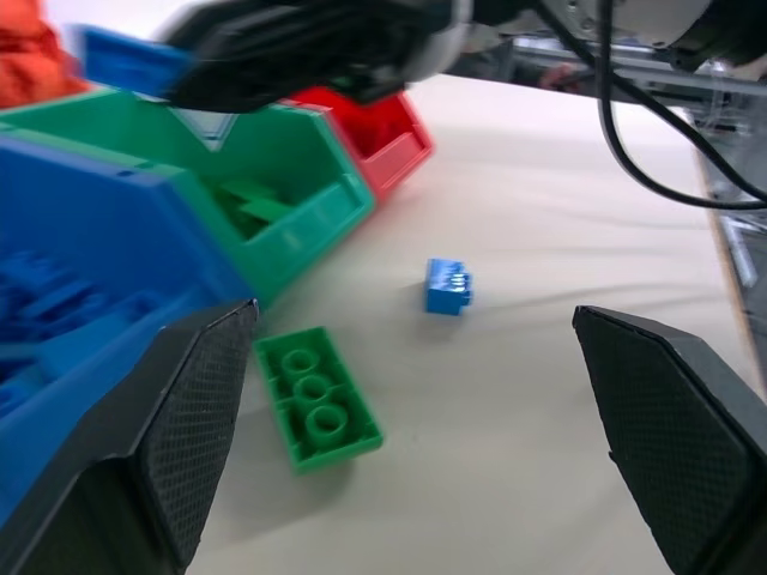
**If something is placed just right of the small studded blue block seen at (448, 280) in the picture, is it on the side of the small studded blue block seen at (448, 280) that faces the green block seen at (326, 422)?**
no

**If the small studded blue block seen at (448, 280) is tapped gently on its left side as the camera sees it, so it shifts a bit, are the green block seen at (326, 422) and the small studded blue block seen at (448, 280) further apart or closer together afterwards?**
further apart

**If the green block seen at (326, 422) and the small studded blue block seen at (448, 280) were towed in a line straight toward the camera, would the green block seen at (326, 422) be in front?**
yes

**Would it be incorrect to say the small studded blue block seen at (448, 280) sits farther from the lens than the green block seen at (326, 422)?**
no

